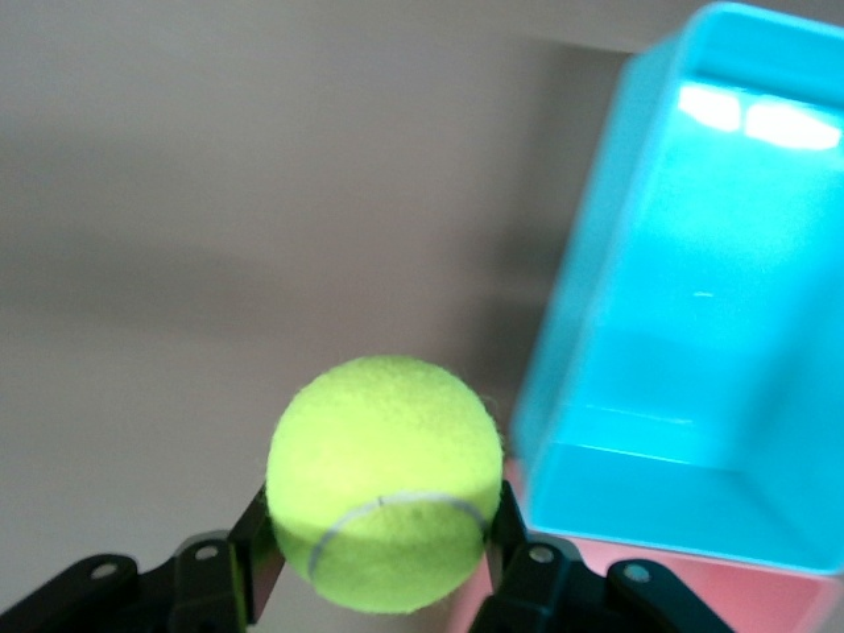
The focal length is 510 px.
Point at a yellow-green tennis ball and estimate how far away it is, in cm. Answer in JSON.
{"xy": [385, 464], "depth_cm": 11.6}
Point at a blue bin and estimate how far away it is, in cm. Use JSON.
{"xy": [678, 422], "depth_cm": 43.7}
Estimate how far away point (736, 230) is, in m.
0.38
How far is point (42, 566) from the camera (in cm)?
48.0
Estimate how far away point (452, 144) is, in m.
0.35
